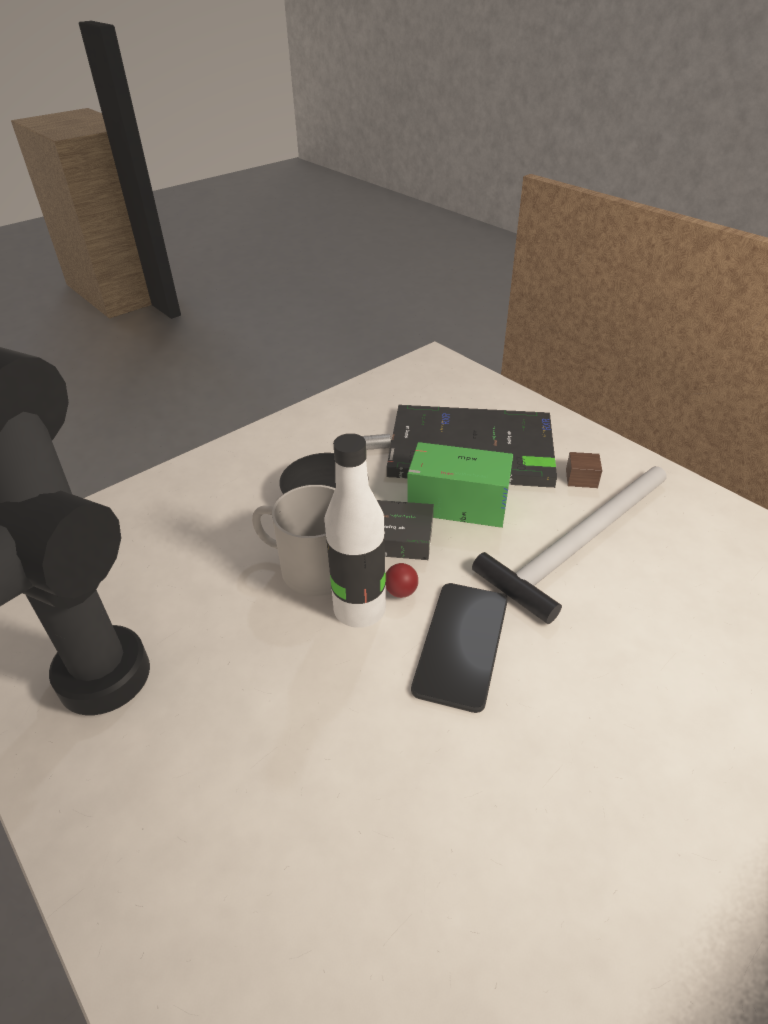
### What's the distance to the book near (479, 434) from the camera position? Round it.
It's 39 inches away.

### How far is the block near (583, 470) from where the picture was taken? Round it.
It's about 36 inches away.

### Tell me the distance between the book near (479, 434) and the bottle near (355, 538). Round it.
approx 16 inches

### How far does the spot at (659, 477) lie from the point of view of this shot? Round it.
Roughly 35 inches from the viewpoint.

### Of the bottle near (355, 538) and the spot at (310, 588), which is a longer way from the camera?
It's the spot at (310, 588).

